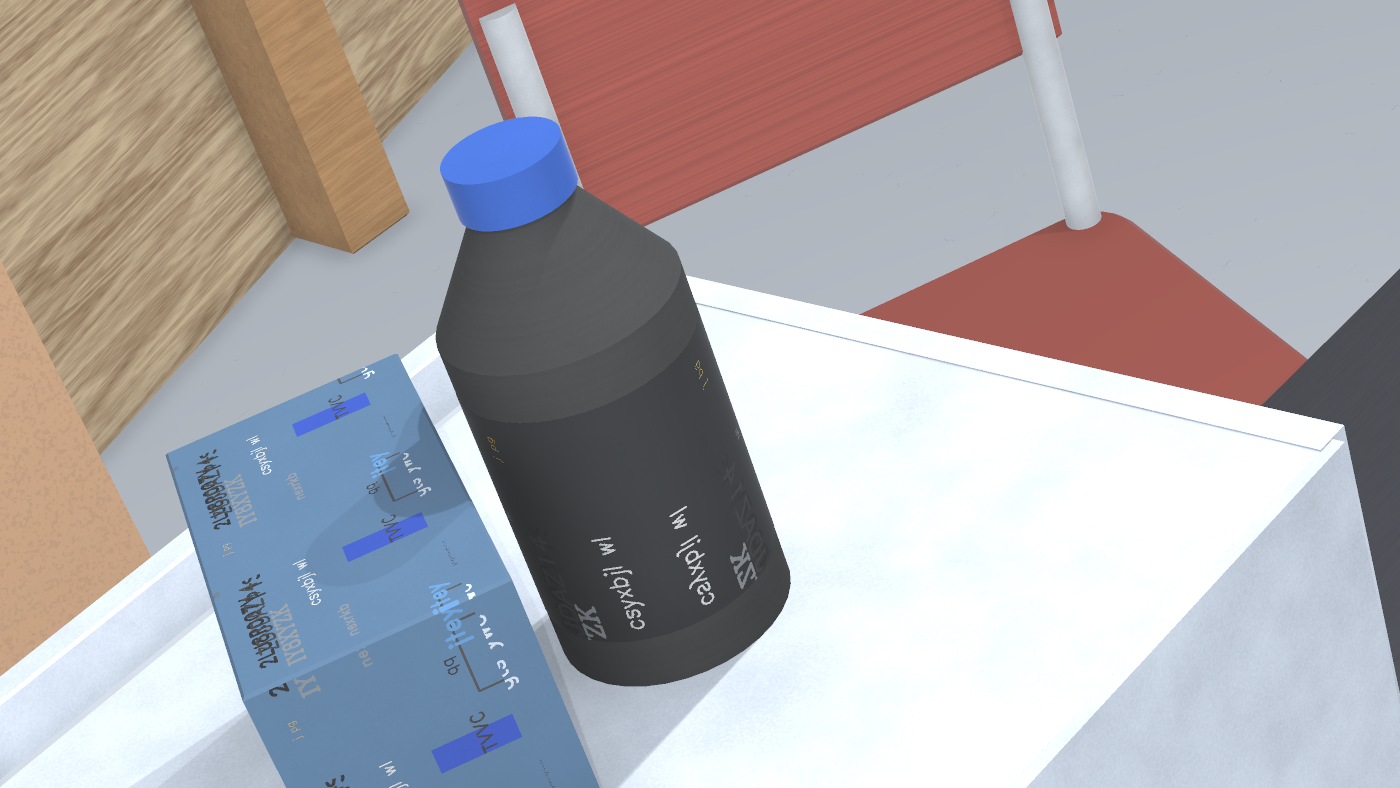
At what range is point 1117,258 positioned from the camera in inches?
82.23

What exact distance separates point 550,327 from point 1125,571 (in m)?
0.155

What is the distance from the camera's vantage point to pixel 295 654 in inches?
23.79

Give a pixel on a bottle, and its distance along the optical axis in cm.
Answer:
(602, 418), 64.6 cm

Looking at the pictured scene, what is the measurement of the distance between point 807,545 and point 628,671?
0.208ft

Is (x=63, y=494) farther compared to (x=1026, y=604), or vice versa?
(x=63, y=494)

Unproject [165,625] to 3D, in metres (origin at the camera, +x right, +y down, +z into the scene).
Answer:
(-0.163, 0.071, 0.834)

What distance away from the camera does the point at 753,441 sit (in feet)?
2.521

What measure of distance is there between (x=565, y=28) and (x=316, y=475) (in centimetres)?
129.3

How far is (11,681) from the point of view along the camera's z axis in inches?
31.67

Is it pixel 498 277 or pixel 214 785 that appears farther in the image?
pixel 214 785

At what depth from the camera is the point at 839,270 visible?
3121 millimetres

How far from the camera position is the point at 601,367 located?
25.20 inches

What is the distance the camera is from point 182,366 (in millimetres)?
3402

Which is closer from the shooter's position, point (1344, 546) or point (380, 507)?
point (380, 507)

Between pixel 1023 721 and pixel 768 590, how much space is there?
0.280 feet

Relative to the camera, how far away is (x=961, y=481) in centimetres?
72.3

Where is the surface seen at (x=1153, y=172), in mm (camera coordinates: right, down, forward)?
(514, -251, 3094)
